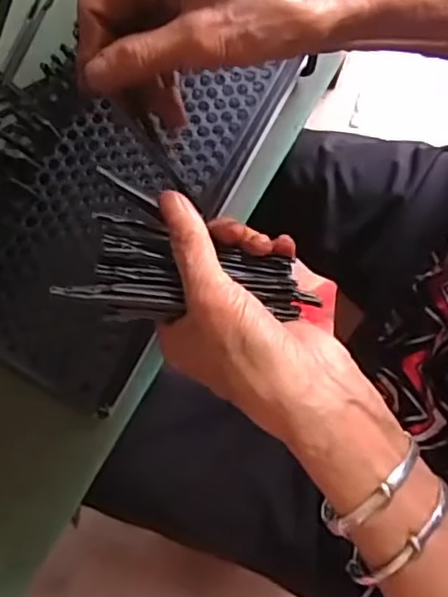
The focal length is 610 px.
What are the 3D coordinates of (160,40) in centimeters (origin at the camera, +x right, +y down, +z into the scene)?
(-3.1, -12.4, 27.5)

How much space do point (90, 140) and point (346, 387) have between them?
23.5cm

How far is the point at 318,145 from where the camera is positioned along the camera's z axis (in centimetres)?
56.2

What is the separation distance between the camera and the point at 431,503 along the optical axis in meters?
0.299

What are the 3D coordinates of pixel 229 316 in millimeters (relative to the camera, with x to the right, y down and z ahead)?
(3, 6, 294)

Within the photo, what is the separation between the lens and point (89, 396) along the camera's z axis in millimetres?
382

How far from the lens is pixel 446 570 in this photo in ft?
0.947

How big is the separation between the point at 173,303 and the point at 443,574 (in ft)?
0.543

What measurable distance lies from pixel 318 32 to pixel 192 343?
6.51 inches

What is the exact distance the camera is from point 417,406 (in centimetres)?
43.0

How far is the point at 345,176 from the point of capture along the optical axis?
542mm

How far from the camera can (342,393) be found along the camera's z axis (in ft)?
0.961

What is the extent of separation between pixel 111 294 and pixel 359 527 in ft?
0.504

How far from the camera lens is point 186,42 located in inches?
10.69

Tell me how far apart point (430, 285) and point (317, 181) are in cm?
15.7

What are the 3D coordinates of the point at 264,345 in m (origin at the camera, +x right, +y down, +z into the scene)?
(0.018, 0.019, 0.290)

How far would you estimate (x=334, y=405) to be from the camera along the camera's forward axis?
0.288m
